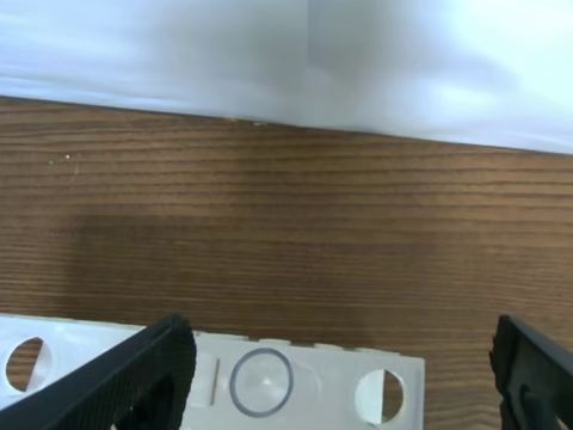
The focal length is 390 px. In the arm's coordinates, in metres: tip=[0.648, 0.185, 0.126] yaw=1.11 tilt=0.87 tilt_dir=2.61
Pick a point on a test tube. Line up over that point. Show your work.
Test tube: pixel (260, 379)
Where the gripper would land: (331, 347)
Offset right in the picture ~ -0.024 m
Offset up in the picture ~ -0.011 m
Picture right, in the arm's axes = (cos(yaw), sin(yaw)) = (cos(1.11), sin(1.11)) = (0.445, 0.896)
Picture up, in the arm's axes = (-sin(yaw), cos(yaw)) = (-0.896, 0.445)
Move = offset right * picture right + offset up * picture up = -0.024 * (0.445, 0.896) + (-0.011) * (-0.896, 0.445) = (-0.001, -0.026) m
Goal = tip + move = (0.648, 0.185) + (-0.001, -0.026) = (0.647, 0.159) m
Distance to move = sqrt((-0.001)**2 + (-0.026)**2) = 0.026 m
Already lined up (within 0.02 m)? 0.026 >= 0.02, so no
